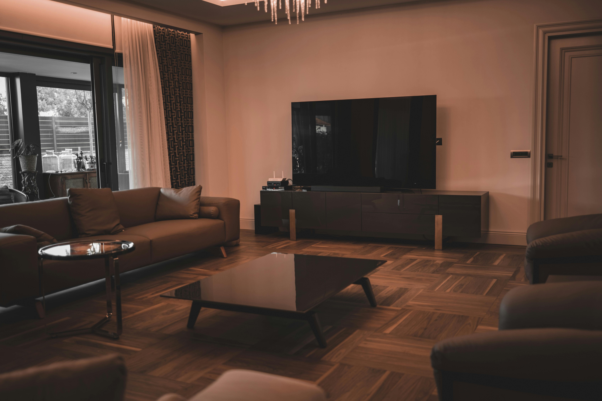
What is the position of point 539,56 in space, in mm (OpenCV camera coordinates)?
(2355, -1424, 4734)

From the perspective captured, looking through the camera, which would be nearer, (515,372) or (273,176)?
(515,372)

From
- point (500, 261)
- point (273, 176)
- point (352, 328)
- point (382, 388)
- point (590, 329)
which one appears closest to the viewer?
point (590, 329)

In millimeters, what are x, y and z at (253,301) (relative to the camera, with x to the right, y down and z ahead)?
(-248, 526, 2492)

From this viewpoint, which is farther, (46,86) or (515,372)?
(46,86)

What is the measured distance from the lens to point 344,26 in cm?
561

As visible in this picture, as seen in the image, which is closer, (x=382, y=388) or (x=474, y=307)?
(x=382, y=388)

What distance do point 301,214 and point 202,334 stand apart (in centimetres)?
300

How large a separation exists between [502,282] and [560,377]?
2.63m

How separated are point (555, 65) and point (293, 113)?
2.83m

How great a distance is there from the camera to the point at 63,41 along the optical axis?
485 cm

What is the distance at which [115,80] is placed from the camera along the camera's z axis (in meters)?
5.28

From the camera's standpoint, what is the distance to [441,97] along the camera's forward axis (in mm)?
5191

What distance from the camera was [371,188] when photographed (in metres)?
5.30

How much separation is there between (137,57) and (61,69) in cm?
79

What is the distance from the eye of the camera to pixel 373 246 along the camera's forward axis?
17.0 ft

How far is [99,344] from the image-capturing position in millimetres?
2604

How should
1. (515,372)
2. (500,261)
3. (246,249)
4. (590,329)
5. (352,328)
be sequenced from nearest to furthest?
(515,372) → (590,329) → (352,328) → (500,261) → (246,249)

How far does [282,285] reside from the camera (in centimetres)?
279

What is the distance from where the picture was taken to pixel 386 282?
3.74 meters

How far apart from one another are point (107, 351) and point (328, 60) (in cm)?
430

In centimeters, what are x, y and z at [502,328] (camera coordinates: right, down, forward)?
(71, 45, 170)

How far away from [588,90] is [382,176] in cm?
216
